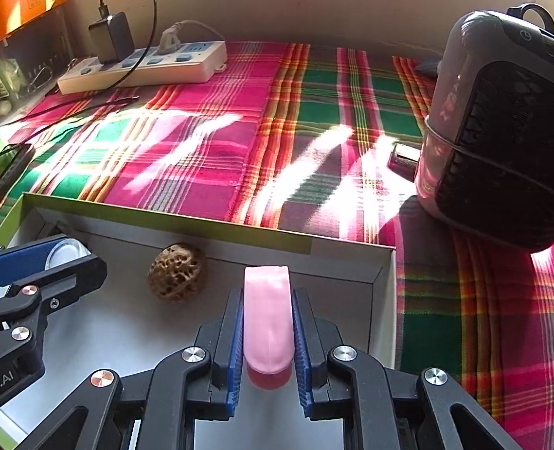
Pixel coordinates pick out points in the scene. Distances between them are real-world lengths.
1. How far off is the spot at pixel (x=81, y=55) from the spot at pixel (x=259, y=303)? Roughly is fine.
~0.62 m
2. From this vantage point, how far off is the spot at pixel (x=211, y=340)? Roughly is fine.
~0.08 m
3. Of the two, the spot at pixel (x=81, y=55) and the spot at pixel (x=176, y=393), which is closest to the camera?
the spot at pixel (x=176, y=393)
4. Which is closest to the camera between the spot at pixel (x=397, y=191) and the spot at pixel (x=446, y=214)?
the spot at pixel (x=446, y=214)
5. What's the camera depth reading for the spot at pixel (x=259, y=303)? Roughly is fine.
~0.11 m
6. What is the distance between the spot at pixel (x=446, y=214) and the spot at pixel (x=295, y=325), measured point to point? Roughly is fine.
~0.12 m
